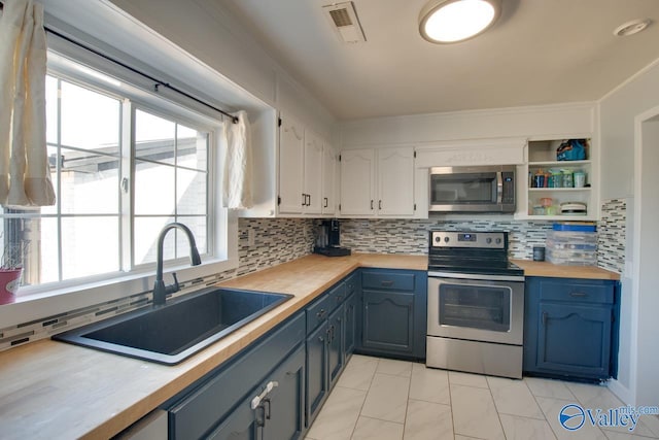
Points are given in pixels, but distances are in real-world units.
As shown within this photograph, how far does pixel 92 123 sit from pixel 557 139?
11.1 feet

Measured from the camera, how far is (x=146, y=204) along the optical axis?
152 centimetres

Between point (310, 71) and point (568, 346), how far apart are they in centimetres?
278

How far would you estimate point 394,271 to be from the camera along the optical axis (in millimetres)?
2623

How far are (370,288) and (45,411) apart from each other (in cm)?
225

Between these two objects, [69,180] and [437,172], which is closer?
[69,180]

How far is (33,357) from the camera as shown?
90 cm

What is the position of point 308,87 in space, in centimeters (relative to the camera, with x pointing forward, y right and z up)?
(234, -16, 101)

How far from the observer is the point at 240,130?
1828mm

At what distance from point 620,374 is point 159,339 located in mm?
2969

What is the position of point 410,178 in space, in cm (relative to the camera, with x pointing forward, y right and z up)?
(300, 79, 40)

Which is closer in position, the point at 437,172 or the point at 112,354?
the point at 112,354

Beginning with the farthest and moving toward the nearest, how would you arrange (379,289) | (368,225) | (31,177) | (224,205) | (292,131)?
(368,225), (379,289), (292,131), (224,205), (31,177)

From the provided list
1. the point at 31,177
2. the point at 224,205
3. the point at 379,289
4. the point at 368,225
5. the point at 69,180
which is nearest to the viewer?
the point at 31,177

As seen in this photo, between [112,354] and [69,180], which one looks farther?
[69,180]

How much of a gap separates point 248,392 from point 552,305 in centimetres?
235

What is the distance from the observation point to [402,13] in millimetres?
1475

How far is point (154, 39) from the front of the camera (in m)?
1.15

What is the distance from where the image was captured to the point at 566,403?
208 centimetres

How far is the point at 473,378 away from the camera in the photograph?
2.38 meters

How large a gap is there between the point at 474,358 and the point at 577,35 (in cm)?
223

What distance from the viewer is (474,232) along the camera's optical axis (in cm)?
286

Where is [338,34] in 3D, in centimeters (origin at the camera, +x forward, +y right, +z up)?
(163, 5, 99)
